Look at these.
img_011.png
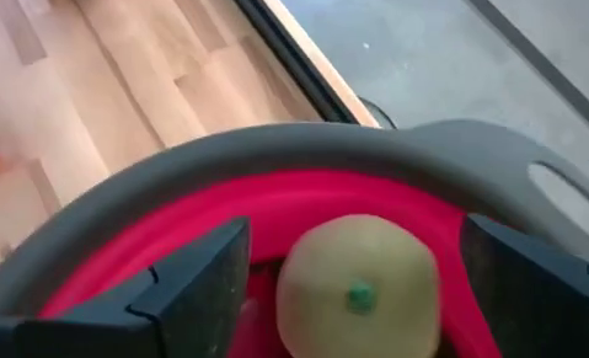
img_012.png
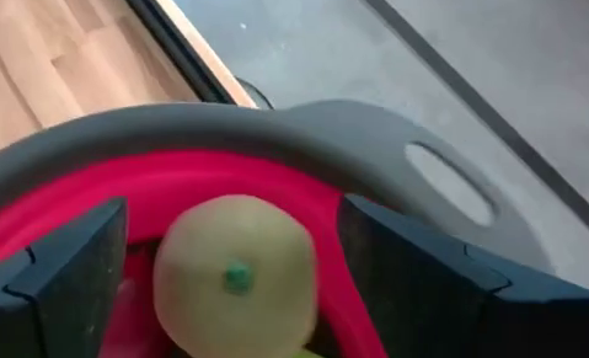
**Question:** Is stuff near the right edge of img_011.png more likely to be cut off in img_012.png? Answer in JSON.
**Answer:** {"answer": "no"}

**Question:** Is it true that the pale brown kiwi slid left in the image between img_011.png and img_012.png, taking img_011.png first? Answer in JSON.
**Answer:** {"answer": "yes"}

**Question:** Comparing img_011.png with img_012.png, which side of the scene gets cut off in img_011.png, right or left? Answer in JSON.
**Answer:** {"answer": "right"}

